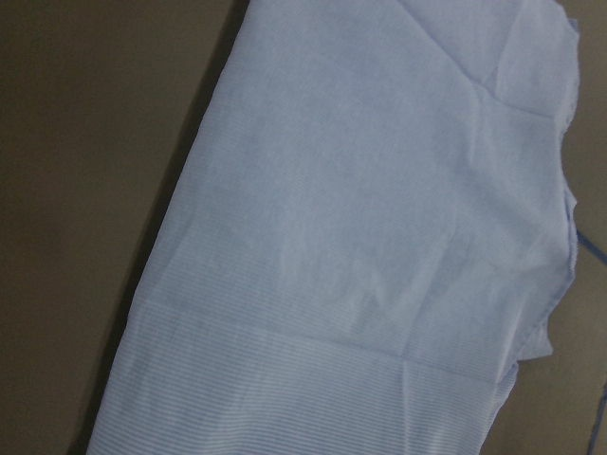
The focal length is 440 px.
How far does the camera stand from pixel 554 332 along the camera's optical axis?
459 mm

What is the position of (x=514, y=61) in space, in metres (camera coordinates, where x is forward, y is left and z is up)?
(0.421, -0.201, 0.162)

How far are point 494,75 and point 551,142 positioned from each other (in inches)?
3.53

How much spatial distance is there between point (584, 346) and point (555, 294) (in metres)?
0.09

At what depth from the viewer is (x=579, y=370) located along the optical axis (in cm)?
48.2

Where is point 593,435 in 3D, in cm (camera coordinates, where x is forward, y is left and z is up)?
(49.5, -32.7, -23.3)

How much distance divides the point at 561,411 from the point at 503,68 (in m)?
0.36

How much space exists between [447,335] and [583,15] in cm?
40.3

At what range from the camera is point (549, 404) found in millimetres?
457

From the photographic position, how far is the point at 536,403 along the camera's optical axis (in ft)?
1.47

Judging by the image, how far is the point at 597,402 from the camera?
49.9 cm

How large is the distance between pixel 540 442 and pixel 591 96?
1.247ft

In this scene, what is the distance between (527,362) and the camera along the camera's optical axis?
1.436 ft

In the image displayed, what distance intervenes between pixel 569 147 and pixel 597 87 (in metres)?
0.09

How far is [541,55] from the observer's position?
0.43m

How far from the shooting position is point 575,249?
45.4 centimetres

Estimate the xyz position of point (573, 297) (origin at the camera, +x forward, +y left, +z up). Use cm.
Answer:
(47.6, -29.1, -7.3)

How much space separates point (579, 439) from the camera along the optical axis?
1.583 feet
